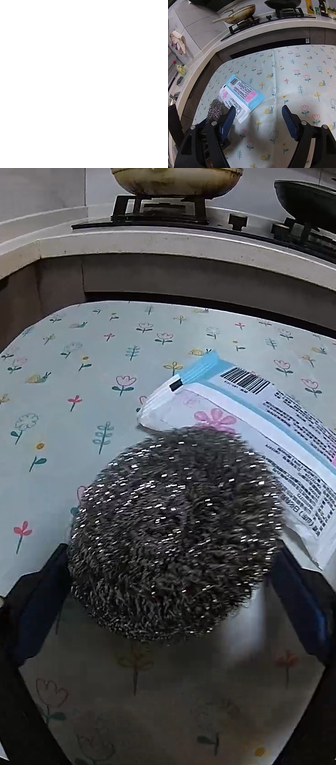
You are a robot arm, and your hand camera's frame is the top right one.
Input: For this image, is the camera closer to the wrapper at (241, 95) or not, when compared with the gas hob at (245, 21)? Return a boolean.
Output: True
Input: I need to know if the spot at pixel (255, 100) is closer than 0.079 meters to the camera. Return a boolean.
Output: False
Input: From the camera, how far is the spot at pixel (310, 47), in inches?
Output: 8.1
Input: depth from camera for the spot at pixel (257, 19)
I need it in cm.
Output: 43.4
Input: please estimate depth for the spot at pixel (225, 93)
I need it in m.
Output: 0.220
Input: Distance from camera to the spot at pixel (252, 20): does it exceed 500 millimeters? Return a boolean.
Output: True
